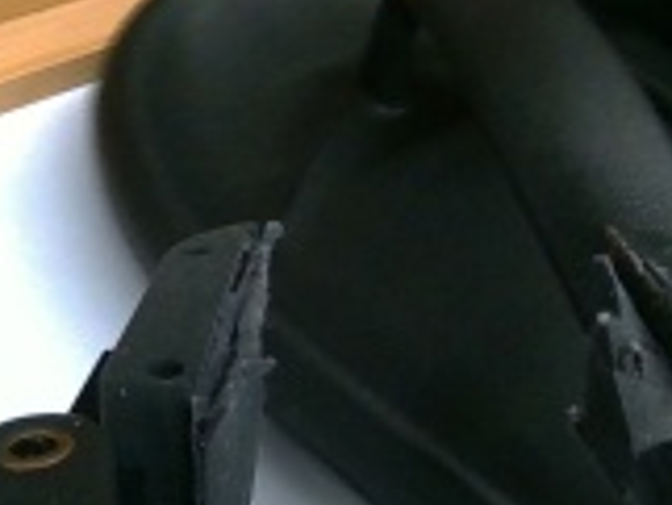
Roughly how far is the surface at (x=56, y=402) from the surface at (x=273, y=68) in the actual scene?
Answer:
9.6 cm
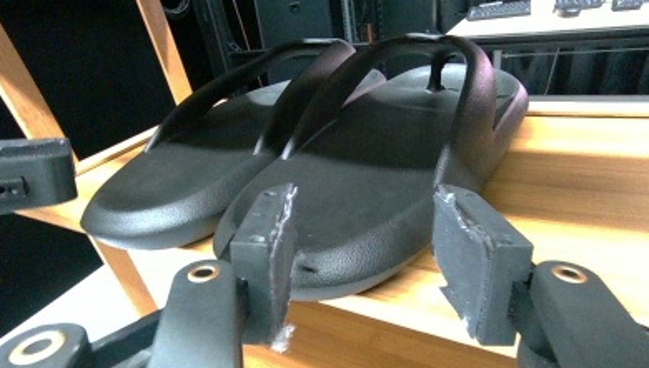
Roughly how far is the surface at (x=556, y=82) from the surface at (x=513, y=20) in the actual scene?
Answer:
74.8 cm
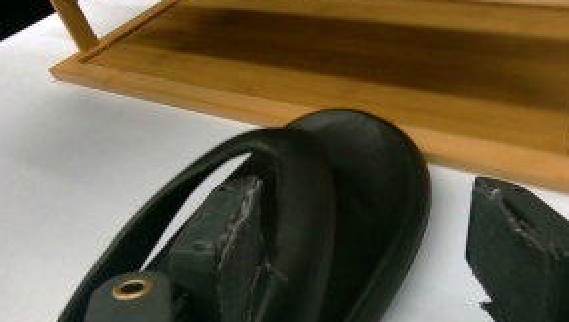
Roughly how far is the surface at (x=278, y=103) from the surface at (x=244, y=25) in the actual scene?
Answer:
15.8 cm
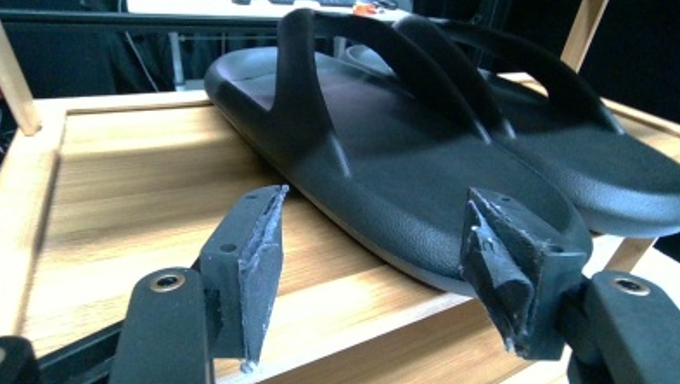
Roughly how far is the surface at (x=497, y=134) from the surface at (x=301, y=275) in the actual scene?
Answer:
12.7 cm
